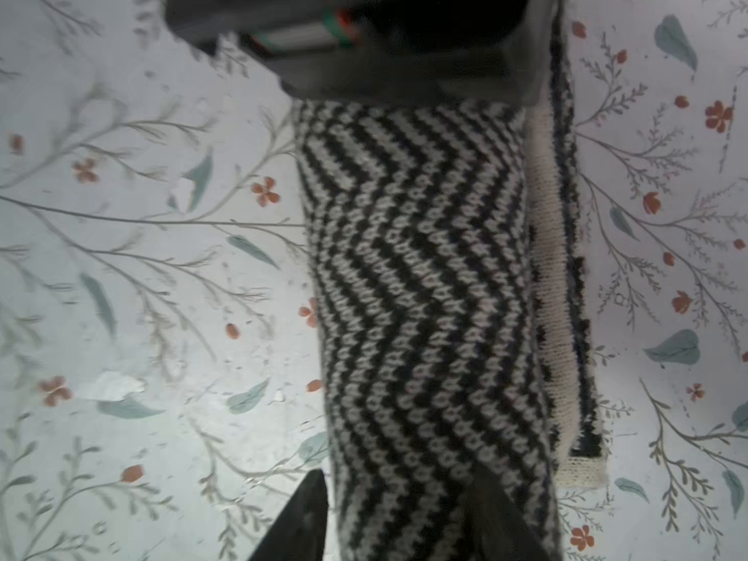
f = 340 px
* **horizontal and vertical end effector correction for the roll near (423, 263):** right: 0 inches and up: 2 inches
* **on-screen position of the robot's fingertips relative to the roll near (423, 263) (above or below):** below
